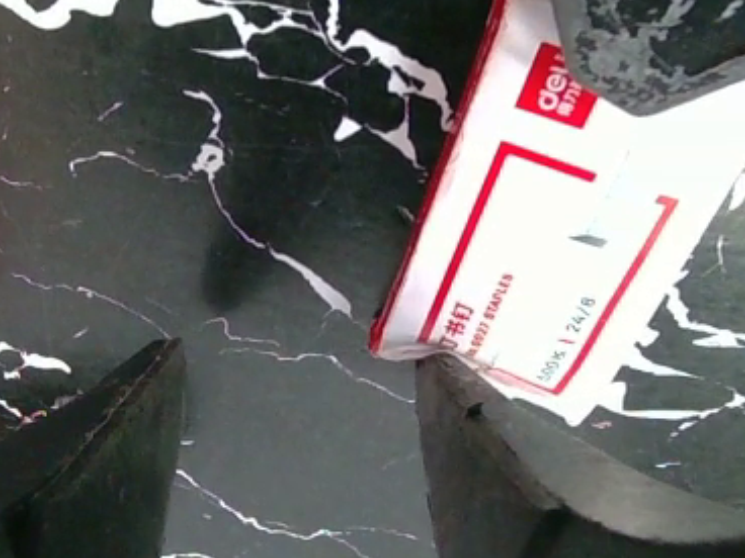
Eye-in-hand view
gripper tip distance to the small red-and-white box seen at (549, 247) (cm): 5
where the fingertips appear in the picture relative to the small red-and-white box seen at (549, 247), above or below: below
